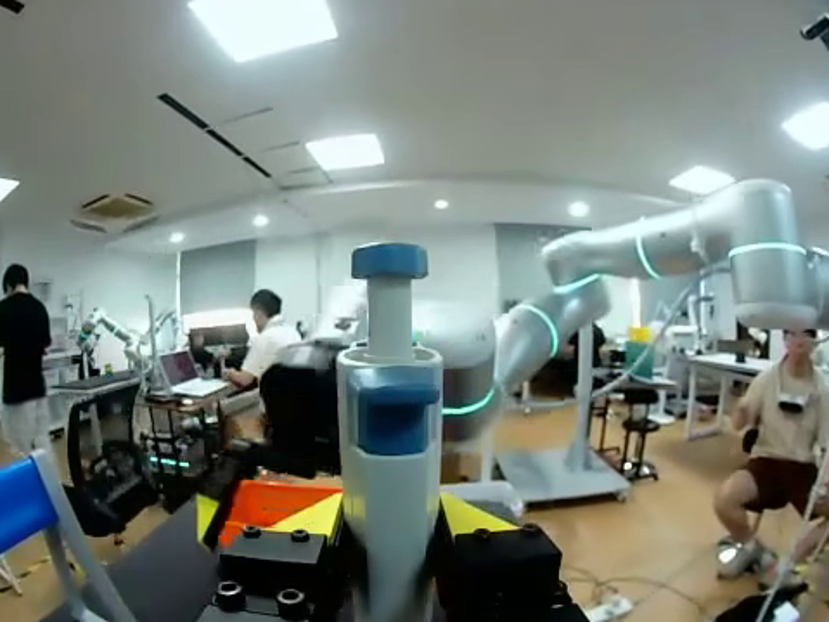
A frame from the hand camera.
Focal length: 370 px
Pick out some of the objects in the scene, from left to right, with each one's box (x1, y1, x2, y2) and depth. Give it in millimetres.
1. black office chair: [64, 385, 159, 539], 1061 mm
2. laptop: [159, 350, 227, 398], 2145 mm
3. computer monitor: [159, 350, 199, 386], 2145 mm
4. computer monitor: [197, 324, 249, 348], 5413 mm
5. black stool: [620, 388, 659, 480], 2209 mm

